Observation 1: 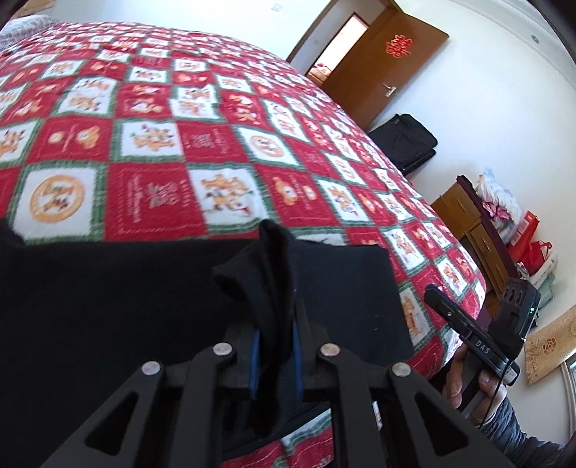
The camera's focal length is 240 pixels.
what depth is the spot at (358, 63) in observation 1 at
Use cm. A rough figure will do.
221 centimetres
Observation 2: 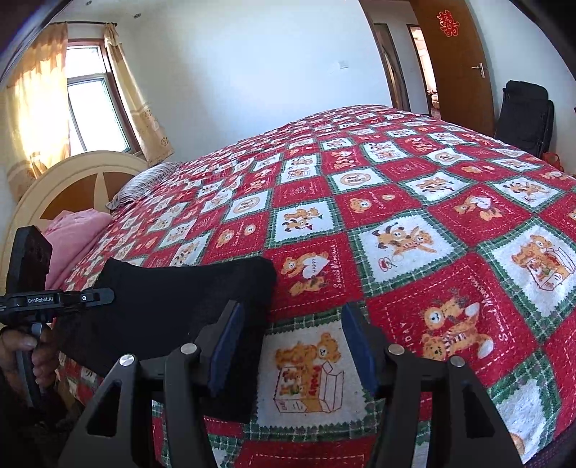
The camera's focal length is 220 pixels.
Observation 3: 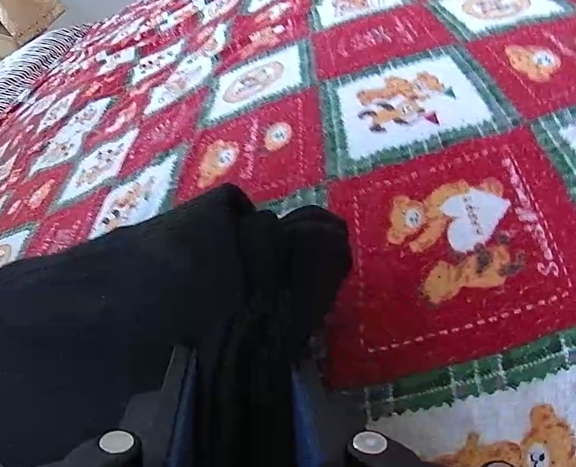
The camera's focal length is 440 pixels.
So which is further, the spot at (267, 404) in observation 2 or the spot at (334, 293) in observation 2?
the spot at (334, 293) in observation 2
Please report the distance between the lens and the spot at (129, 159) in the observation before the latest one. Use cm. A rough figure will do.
137 centimetres
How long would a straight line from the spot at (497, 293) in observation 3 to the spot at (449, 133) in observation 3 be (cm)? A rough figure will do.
9 centimetres
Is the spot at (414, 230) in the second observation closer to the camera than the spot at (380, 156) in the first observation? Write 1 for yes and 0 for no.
1
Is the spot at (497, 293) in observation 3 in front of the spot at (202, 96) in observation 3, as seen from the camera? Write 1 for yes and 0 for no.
1
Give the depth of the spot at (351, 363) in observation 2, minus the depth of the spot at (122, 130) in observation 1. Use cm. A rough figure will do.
-8 centimetres
